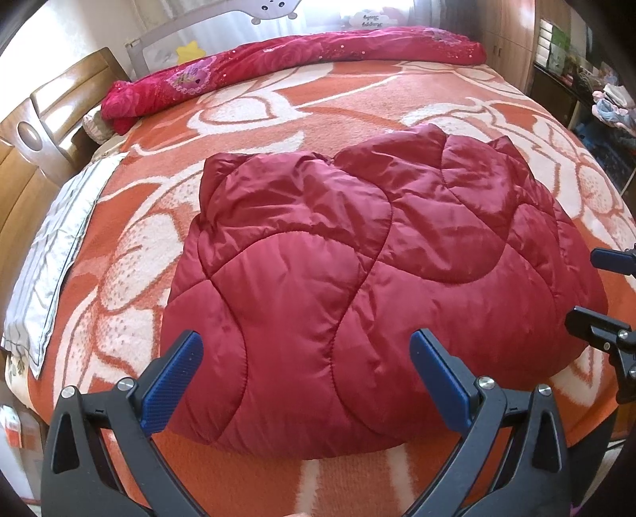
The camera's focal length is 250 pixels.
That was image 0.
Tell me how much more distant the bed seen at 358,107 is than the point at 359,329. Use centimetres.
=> 32.2 centimeters
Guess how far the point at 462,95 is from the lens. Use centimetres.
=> 47.7 centimeters
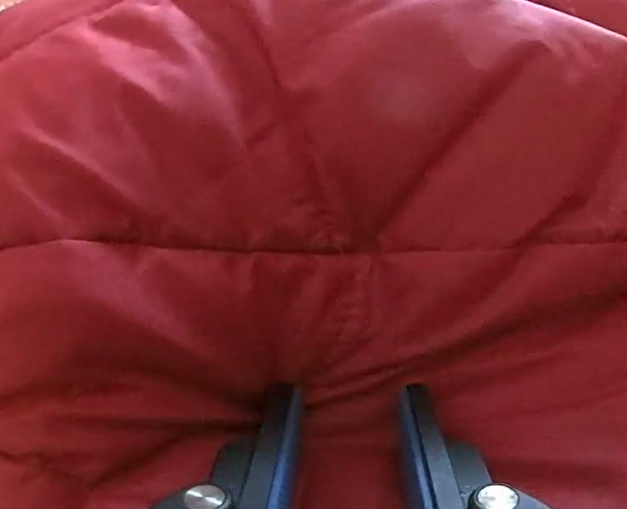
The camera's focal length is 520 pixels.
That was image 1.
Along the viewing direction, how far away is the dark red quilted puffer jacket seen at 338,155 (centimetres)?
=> 10.0 centimeters
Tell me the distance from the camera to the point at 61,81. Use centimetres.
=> 9.5 centimeters
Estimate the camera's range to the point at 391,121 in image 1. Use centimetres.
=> 9.9 centimeters
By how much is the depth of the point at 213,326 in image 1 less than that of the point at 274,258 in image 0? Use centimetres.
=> 9.4 centimeters
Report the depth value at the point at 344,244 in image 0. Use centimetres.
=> 19.2 centimeters
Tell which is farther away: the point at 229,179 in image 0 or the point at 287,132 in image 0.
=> the point at 287,132 in image 0
